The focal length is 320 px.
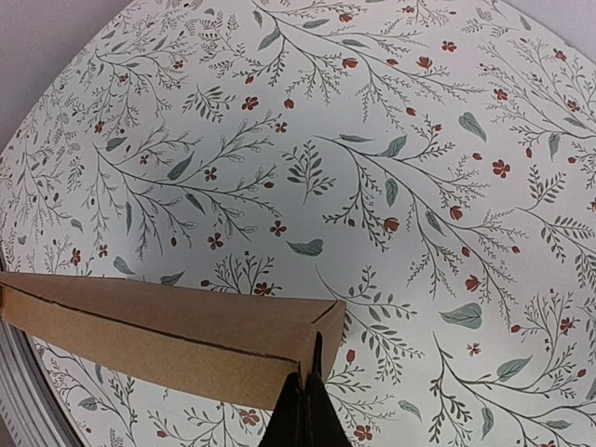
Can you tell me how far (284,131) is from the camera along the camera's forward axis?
10.79 inches

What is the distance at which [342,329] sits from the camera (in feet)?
0.70

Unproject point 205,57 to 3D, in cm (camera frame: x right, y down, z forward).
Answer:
(-10.9, -19.0, 32.4)

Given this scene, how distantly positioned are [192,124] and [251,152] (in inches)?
3.11

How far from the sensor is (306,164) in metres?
0.26

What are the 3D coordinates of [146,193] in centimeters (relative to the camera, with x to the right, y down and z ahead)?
(-15.0, -2.8, 28.7)

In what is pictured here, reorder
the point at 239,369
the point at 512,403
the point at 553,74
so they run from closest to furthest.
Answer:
the point at 239,369
the point at 512,403
the point at 553,74

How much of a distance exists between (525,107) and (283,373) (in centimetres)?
30.6

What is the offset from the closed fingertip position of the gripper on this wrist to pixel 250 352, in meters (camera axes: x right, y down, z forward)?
(-0.016, -0.013, -0.004)

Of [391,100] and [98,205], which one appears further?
[98,205]

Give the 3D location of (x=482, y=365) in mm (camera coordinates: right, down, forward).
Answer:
(136, 107, 192)

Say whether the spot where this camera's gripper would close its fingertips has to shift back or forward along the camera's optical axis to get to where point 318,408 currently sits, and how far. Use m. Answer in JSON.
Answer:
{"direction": "back", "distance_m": 0.023}

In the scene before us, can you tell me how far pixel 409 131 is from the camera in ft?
0.82

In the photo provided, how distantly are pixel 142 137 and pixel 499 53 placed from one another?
1.293 ft

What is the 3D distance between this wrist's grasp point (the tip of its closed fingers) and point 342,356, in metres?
0.13

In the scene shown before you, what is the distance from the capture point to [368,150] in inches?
10.00

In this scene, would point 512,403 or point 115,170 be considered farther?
point 115,170

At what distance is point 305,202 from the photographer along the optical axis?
253 mm

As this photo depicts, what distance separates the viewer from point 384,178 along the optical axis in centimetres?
24.5

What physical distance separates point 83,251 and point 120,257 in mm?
60

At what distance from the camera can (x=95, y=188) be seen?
1.003ft

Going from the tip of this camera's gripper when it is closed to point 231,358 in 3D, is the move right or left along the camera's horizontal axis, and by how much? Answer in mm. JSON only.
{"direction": "left", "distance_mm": 22}

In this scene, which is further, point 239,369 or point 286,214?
point 286,214

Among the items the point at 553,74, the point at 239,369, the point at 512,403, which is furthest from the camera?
the point at 553,74

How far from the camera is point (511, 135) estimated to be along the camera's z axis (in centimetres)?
23.2

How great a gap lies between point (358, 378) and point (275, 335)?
142 mm
